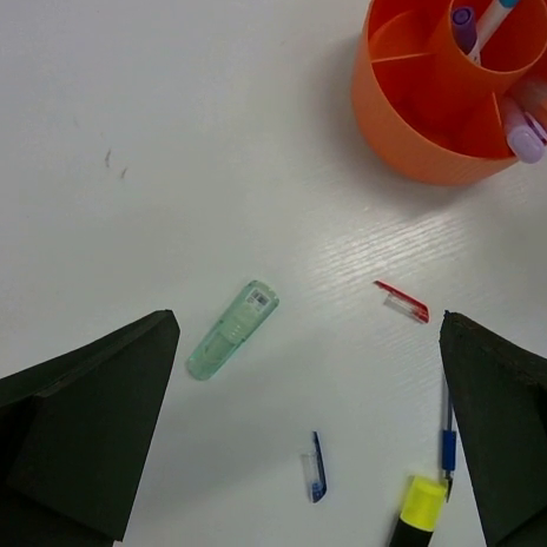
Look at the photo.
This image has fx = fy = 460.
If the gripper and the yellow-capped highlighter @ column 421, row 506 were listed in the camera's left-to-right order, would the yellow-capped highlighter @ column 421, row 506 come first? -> no
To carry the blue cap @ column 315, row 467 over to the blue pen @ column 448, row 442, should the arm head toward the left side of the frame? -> no
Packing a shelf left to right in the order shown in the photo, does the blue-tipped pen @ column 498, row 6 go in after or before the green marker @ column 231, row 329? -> after
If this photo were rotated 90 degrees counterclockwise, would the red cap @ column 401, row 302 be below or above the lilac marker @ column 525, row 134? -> below
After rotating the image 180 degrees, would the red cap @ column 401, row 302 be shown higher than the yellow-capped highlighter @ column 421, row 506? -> no
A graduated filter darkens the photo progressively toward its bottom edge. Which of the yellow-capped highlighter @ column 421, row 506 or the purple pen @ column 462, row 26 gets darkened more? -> the yellow-capped highlighter
